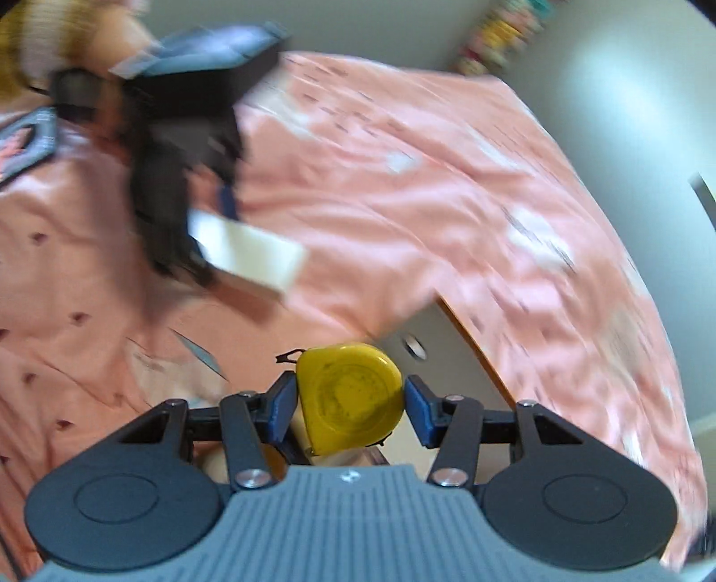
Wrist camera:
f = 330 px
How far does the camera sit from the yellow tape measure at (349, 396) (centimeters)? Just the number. 13.5
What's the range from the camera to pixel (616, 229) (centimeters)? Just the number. 134.6
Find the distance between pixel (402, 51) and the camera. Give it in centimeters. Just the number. 142.4
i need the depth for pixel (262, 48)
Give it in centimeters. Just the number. 11.5
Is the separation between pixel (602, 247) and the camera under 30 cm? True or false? false
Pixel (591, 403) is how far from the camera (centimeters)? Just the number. 43.5
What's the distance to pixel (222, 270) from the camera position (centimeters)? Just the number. 26.2
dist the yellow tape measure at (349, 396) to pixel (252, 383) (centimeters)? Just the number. 17.6
